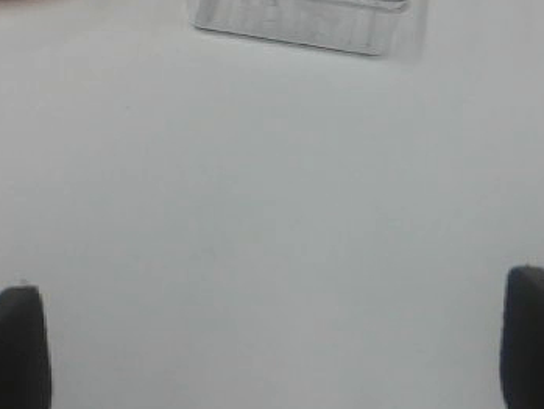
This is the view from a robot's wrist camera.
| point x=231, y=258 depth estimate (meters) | 0.38 |
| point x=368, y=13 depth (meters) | 0.43 |
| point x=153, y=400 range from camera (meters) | 0.35 |
